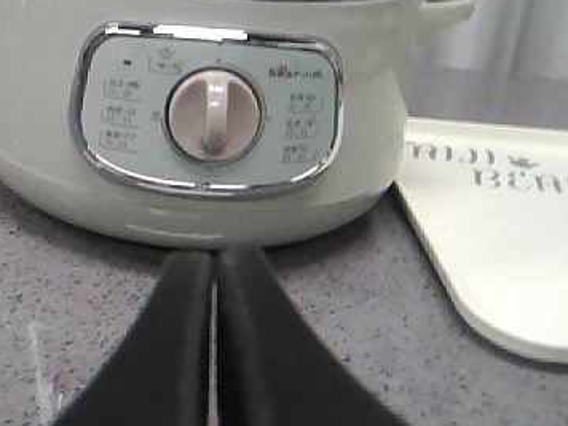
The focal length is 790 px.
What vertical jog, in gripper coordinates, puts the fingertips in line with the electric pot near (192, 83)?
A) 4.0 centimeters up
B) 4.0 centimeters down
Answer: B) 4.0 centimeters down
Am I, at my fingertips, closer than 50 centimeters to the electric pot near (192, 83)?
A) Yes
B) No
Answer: A) Yes
